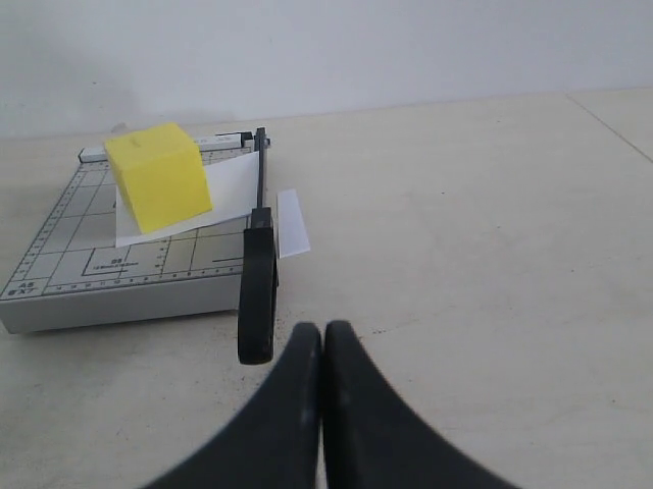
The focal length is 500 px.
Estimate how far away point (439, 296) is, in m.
0.376
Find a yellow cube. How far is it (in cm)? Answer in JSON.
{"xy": [160, 175], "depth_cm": 38.6}
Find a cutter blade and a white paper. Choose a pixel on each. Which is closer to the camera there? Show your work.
Cutter blade: at (259, 276), depth ~ 29.8 cm
White paper: at (232, 186), depth ~ 45.6 cm
Comparison: 29.8 < 45.6
Answer: cutter blade
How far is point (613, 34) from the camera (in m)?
0.624
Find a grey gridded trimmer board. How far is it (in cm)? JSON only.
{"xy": [102, 266], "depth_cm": 37.2}
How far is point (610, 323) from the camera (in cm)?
34.6
